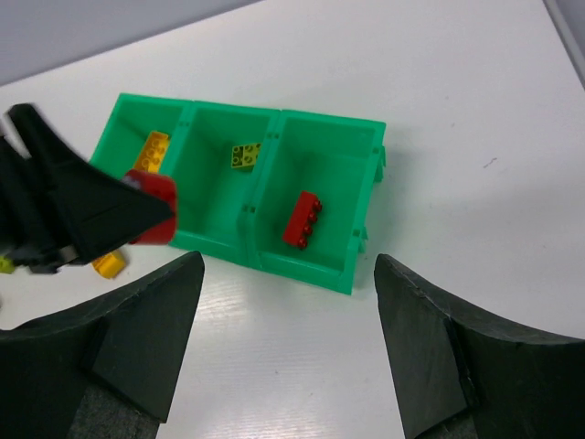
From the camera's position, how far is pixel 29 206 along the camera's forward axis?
20.3 centimetres

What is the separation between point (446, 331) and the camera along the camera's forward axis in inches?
3.03

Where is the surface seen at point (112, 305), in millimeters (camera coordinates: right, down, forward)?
(-46, 22, 88)

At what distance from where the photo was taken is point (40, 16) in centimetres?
58.6

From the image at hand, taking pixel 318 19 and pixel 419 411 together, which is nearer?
pixel 419 411

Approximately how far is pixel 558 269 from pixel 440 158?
0.168m

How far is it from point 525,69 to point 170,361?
501 millimetres

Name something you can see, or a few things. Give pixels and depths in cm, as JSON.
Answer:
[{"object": "red brick", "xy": [301, 219], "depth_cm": 41.1}, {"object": "olive-green brick", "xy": [244, 156], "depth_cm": 46.4}, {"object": "yellow-orange brick", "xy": [154, 151], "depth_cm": 49.7}]

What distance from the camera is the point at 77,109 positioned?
61.2cm

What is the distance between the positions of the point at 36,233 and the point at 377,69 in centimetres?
43.1

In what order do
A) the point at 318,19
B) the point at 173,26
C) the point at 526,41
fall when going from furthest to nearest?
the point at 173,26 > the point at 318,19 > the point at 526,41

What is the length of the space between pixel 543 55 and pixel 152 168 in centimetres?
51.4

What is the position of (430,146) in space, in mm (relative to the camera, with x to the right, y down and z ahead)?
(157, -86, 432)

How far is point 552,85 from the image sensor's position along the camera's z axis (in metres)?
0.418

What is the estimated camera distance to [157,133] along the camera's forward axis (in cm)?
50.6

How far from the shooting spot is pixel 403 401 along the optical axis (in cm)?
10.9

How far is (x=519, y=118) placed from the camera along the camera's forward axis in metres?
0.415

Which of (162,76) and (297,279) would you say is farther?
(162,76)
